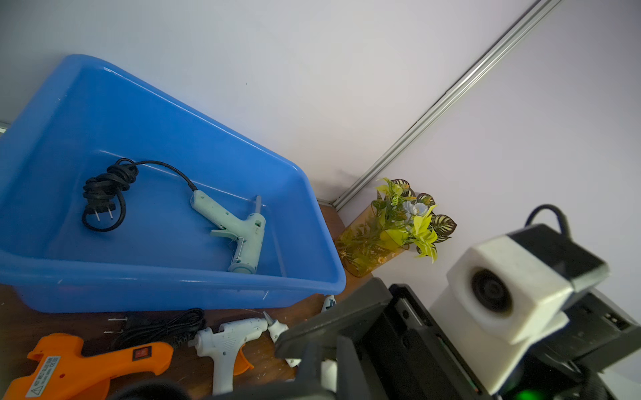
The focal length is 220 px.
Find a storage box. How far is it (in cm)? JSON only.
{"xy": [96, 117], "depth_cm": 31.6}
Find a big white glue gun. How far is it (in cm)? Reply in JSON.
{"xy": [221, 345], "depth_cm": 29.1}
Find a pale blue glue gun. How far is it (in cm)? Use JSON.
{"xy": [245, 231], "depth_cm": 40.8}
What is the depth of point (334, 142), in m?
0.625
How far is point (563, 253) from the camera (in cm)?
9.0
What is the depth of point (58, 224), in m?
0.257
